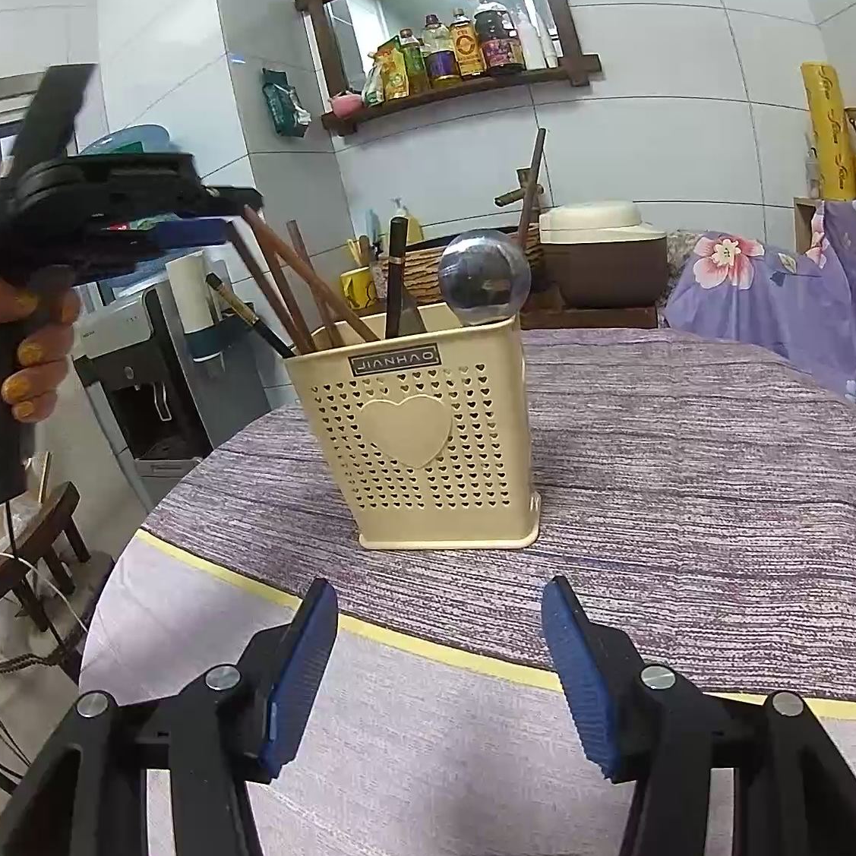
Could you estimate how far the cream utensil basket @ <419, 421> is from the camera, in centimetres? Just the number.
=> 27.2
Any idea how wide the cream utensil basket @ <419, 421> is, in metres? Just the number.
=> 0.133
